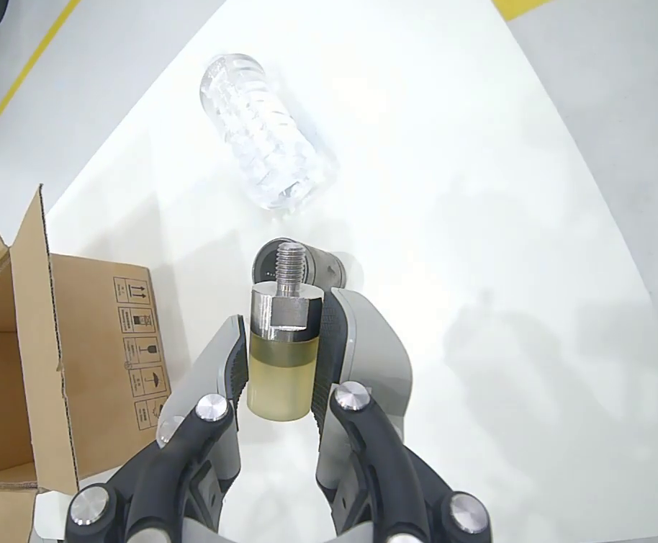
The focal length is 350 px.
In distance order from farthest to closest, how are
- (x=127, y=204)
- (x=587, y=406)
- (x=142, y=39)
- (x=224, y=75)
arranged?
(x=142, y=39)
(x=127, y=204)
(x=224, y=75)
(x=587, y=406)

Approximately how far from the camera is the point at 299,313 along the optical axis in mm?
102

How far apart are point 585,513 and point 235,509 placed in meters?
0.31

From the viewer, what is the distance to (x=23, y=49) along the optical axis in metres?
2.32

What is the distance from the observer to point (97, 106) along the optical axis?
1.78m

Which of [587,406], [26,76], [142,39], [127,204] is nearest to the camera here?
[587,406]

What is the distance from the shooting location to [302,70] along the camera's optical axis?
0.35m

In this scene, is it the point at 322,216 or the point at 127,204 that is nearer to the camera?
the point at 322,216

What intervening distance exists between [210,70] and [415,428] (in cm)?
36.2

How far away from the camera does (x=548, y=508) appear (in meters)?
0.23

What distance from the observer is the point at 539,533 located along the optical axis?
0.23m

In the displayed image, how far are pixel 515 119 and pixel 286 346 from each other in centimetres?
25.6

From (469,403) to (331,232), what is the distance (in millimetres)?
175

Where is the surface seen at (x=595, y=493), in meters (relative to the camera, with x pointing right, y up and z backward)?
(0.168, -0.140, -0.221)

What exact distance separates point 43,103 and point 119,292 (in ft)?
8.55

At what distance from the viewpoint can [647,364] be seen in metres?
0.22

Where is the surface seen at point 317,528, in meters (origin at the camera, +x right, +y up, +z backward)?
(-0.009, -0.238, -0.302)

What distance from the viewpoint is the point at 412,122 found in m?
0.30

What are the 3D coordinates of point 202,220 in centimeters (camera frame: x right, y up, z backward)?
(-14.7, 5.5, -39.8)

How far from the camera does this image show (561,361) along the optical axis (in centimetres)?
24.0

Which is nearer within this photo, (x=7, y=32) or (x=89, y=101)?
(x=89, y=101)

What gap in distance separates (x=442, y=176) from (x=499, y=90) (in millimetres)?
71

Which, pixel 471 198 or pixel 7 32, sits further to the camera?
pixel 7 32
